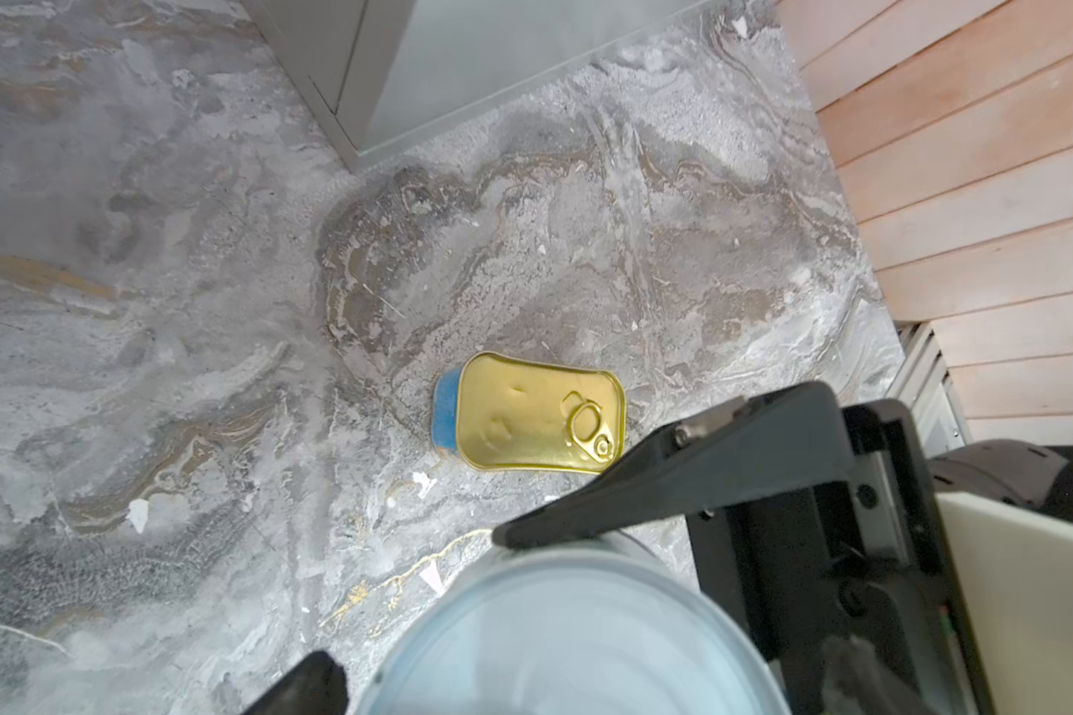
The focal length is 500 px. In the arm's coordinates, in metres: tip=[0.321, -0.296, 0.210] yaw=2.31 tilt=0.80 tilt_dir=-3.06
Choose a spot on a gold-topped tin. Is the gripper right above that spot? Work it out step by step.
Gold-topped tin: pixel (537, 415)
Where the gripper would land: (575, 676)
Offset right in the image ≈ 0.071 m, ignoring height (the point only appears left of the landing spot because of the viewpoint)
Offset up in the image ≈ 0.060 m
Image right, in the arm's axes = (cos(yaw), sin(yaw)) = (cos(2.31), sin(2.31)) = (-0.674, 0.739)
Image up, in the arm's axes = (-sin(yaw), cos(yaw)) = (-0.739, -0.674)
Move = offset right · image right + offset up · image up = 0.071 · (-0.674, 0.739) + 0.060 · (-0.739, -0.674) = (-0.092, 0.012) m
Goal = tip + move = (0.321, -0.296) + (-0.092, 0.012) = (0.229, -0.284) m
Length of the move = √((-0.092)² + 0.012²) = 0.093 m
Lined up (within 0.02 m)? 0.093 ≥ 0.02, so no
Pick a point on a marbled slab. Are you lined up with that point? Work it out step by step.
Marbled slab: pixel (180, 315)
Where the gripper would land: (575, 676)
Offset right in the image ≈ -0.084 m
Offset up in the image ≈ 0.098 m
Image right, in the arm's axes = (cos(yaw), sin(yaw)) = (cos(2.31), sin(2.31)) = (-0.674, 0.739)
Image up, in the arm's axes = (-sin(yaw), cos(yaw)) = (-0.739, -0.674)
Move = offset right · image right + offset up · image up = -0.084 · (-0.674, 0.739) + 0.098 · (-0.739, -0.674) = (-0.016, -0.128) m
Goal = tip + move = (0.321, -0.296) + (-0.016, -0.128) = (0.305, -0.424) m
Length of the move = √((-0.016)² + (-0.128)²) = 0.129 m
Lined up (within 0.02 m)? 0.129 ≥ 0.02, so no
